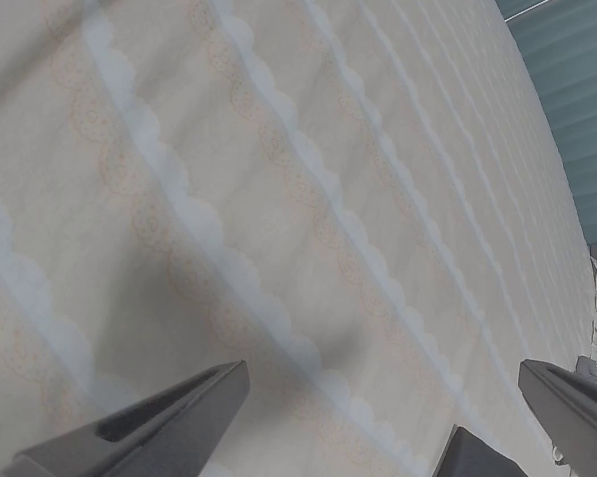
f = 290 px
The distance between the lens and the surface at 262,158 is 16.0 centimeters.
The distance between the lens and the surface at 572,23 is 70.8 centimeters.
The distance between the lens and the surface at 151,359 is 11.9 centimeters.
